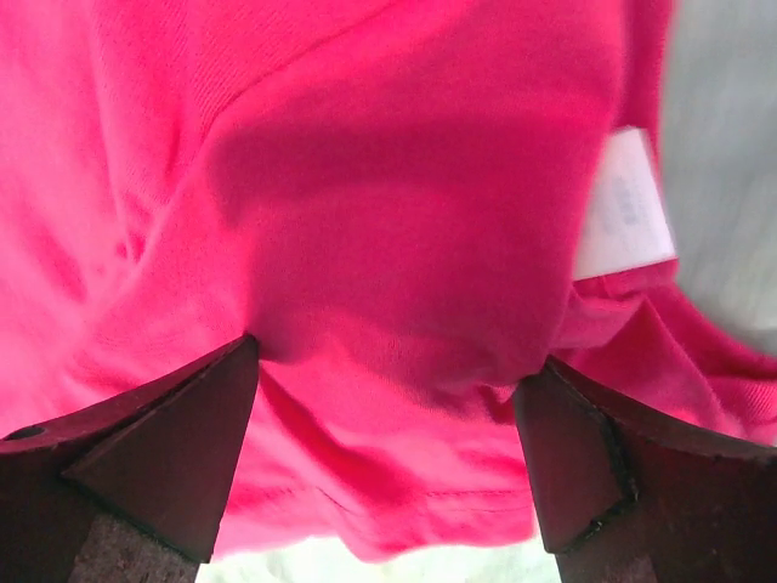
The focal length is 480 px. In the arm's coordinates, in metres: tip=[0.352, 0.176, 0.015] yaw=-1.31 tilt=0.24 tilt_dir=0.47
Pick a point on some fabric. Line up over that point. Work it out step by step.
Fabric: pixel (346, 181)
Going straight down, the gripper lands at: (381, 348)
Offset right in the image ~ -0.008 m
Offset up in the image ~ 0.053 m
Image right, in the arm's axes = (cos(yaw), sin(yaw)) = (cos(-1.31), sin(-1.31)) = (0.258, -0.966)
Image up, in the arm's axes = (-sin(yaw), cos(yaw)) = (0.966, 0.258)
Move = offset right * image right + offset up * image up = -0.008 * (0.258, -0.966) + 0.053 * (0.966, 0.258) = (0.049, 0.021) m
Target = tip + move = (0.352, 0.176) + (0.049, 0.021) = (0.401, 0.197) m
Distance to move = sqrt(0.049**2 + 0.021**2) = 0.053 m
Already lined up (within 0.02 m)? 0.053 >= 0.02, so no
